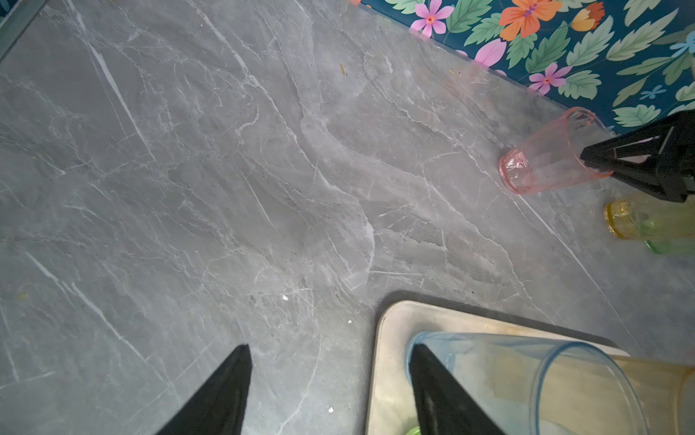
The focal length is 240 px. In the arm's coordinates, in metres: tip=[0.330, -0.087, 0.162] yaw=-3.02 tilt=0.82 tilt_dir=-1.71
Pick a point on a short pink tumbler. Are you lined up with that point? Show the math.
Short pink tumbler: pixel (554, 169)
Spot straight below the gripper: (288, 328)
Gap right in the picture ≈ 0.309 m
Gap up in the picture ≈ 0.168 m
Picture right, in the arm's axes = (cos(yaw), sin(yaw)) = (cos(-3.02), sin(-3.02)) = (-0.993, -0.121)
Picture up, in the arm's axes = (-sin(yaw), cos(yaw)) = (0.121, -0.993)
Move = gap right × picture right + gap up × picture up = 0.309 × (-0.993, -0.121) + 0.168 × (0.121, -0.993) = (-0.287, -0.204) m
Target = tip + move = (0.330, -0.087) + (-0.287, -0.204) = (0.043, -0.291) m
Length of the move = √((-0.287)² + (-0.204)²) = 0.352 m
Lined up (within 0.02 m)? 0.352 ≥ 0.02, so no
